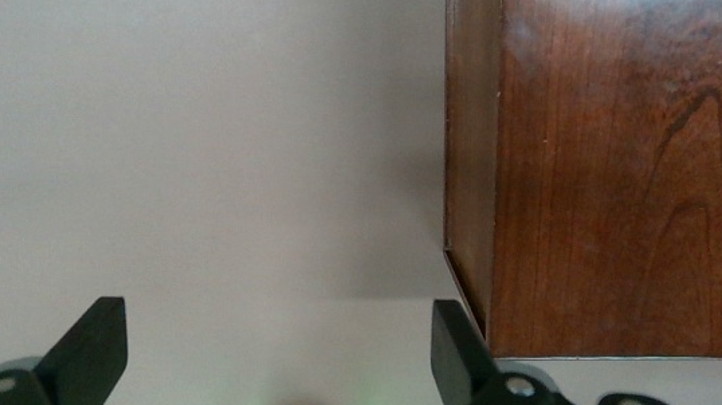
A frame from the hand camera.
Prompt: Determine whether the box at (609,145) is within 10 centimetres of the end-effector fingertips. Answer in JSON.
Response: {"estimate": false}

